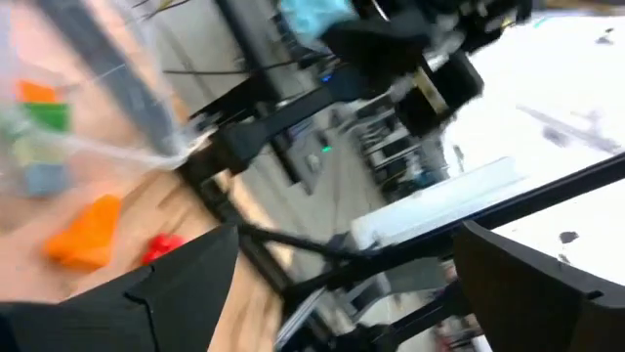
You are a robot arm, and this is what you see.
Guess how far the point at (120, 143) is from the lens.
509 millimetres
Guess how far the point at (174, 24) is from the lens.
2429 millimetres
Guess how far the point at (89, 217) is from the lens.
379 millimetres
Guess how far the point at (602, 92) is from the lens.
3478 millimetres
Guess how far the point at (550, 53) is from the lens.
3725 millimetres
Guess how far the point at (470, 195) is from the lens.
3971 millimetres
